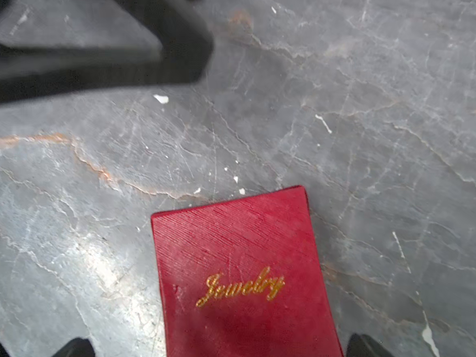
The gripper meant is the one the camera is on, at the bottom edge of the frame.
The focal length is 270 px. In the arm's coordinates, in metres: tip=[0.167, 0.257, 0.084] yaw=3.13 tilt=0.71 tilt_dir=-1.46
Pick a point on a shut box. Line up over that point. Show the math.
Shut box: at (244, 289)
Where the gripper would land: (230, 326)
Offset right in the picture ~ 0.007 m
Offset up in the picture ~ 0.016 m
Picture right, in the arm's axes = (cos(yaw), sin(yaw)) = (cos(3.13), sin(3.13)) = (-1.000, 0.012)
Picture up, in the arm's axes = (-sin(yaw), cos(yaw)) = (-0.012, -1.000)
Move = offset right * picture right + offset up * picture up = 0.007 * (-1.000, 0.012) + 0.016 * (-0.012, -1.000) = (-0.007, -0.016) m
New position = tip + move = (0.167, 0.257) + (-0.007, -0.016) = (0.160, 0.241) m
Distance to move = sqrt((-0.007)**2 + (-0.016)**2) = 0.017 m
Lined up before moving (within 0.02 m)? 0.017 < 0.02, so yes
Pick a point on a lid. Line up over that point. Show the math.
Lid: at (230, 238)
Where the gripper would land: (230, 326)
Offset right in the picture ~ 0.000 m
Offset up in the picture ~ 0.039 m
Picture right, in the arm's axes = (cos(yaw), sin(yaw)) = (cos(3.13), sin(3.13)) = (-1.000, 0.012)
Picture up, in the arm's axes = (-sin(yaw), cos(yaw)) = (-0.012, -1.000)
Move = offset right * picture right + offset up * picture up = 0.000 * (-1.000, 0.012) + 0.039 * (-0.012, -1.000) = (0.000, -0.039) m
New position = tip + move = (0.167, 0.257) + (0.000, -0.039) = (0.167, 0.218) m
Distance to move = sqrt(0.000**2 + (-0.039)**2) = 0.039 m
Lined up before moving (within 0.02 m)? 0.039 >= 0.02, so no
